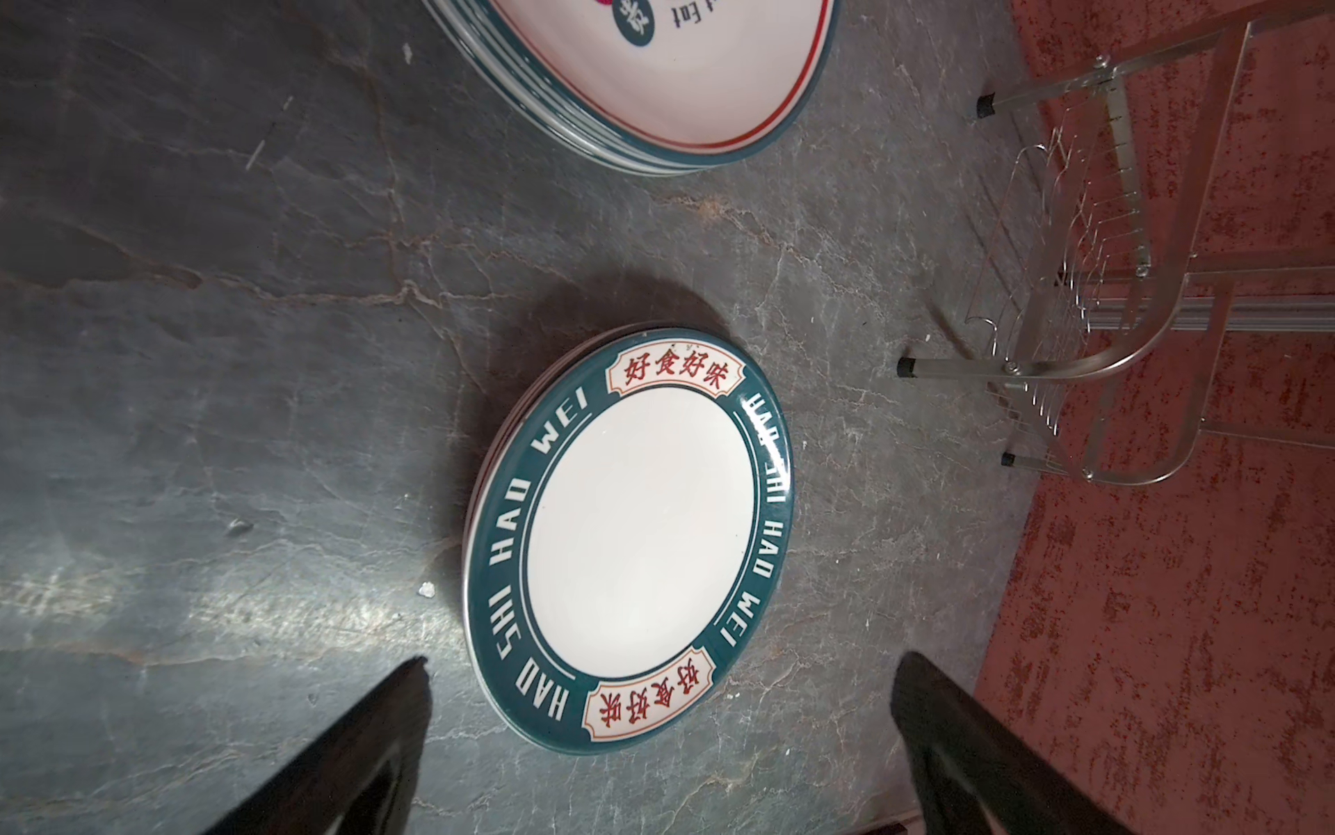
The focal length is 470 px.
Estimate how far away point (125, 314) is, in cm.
12.9
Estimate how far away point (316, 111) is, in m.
0.15
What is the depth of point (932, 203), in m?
0.39
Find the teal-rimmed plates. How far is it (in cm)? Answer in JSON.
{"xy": [644, 519], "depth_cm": 24.2}
